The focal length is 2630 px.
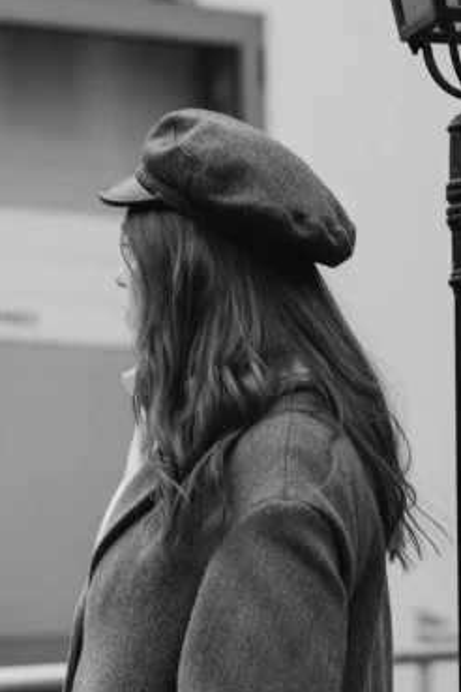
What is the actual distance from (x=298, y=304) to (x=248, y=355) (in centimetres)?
10

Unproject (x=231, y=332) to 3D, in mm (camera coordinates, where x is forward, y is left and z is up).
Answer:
(2629, -1, 13)

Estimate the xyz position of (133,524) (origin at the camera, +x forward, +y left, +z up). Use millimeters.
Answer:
(2664, 98, -180)

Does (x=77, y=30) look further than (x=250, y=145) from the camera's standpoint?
Yes

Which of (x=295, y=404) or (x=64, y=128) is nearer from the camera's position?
(x=295, y=404)

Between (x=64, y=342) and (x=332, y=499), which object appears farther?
(x=64, y=342)

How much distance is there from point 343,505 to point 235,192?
0.34m

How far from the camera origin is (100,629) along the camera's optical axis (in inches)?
104

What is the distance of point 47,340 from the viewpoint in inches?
219

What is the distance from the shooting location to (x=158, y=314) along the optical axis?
265 cm

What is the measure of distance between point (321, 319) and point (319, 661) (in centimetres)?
38

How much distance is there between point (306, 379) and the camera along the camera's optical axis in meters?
2.64

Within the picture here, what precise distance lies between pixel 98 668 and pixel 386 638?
36cm

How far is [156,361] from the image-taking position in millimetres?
2651

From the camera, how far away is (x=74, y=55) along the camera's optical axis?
5697 mm

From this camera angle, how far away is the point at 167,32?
568cm

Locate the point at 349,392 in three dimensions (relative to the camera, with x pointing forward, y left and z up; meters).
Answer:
(2.69, -0.12, -0.05)

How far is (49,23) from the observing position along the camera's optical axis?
5502mm

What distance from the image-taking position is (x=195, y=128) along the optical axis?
2713 mm

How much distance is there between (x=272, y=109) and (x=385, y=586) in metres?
8.64

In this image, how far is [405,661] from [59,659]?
80cm
